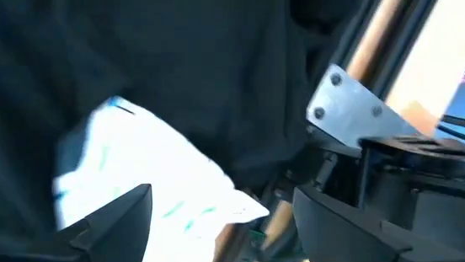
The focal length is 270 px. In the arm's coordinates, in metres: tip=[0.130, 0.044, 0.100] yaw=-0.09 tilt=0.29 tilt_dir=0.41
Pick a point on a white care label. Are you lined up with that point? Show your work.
White care label: at (155, 154)
Going straight down, the gripper lands at: (195, 160)
Offset right in the image ≈ -0.024 m
Offset up in the image ≈ 0.005 m
Image right, in the arm's axes = (cos(yaw), sin(yaw)) = (cos(-0.09), sin(-0.09)) = (0.996, -0.090)
Image up, in the arm's axes = (-sin(yaw), cos(yaw)) = (0.090, 0.996)
Move = offset right * image right + offset up * image up = -0.024 * (0.996, -0.090) + 0.005 * (0.090, 0.996) = (-0.023, 0.007) m
New position = tip + move = (0.130, 0.044) + (-0.023, 0.007) = (0.107, 0.051) m
Distance to move = sqrt((-0.023)^2 + 0.007^2) = 0.024 m
Lined up (within 0.02 m)? 0.024 >= 0.02, so no
